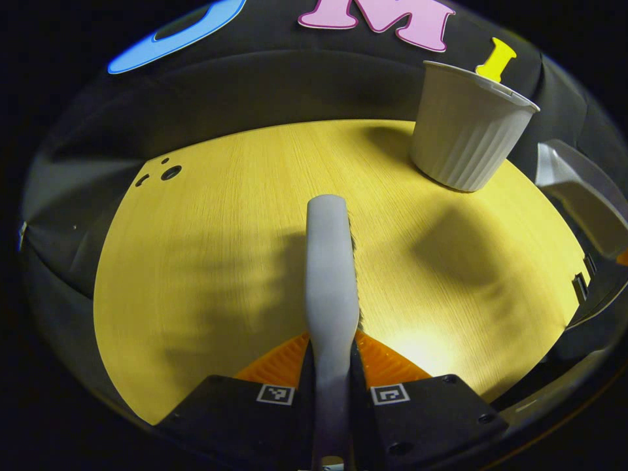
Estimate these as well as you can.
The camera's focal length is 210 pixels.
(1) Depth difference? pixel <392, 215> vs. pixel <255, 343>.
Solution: approximately 3.9 inches
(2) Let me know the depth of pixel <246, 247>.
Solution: approximately 10.0 inches
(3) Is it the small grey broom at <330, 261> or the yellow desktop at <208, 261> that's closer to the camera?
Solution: the small grey broom
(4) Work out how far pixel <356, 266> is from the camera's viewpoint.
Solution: approximately 9.4 inches
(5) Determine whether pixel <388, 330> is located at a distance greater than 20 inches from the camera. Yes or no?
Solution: no
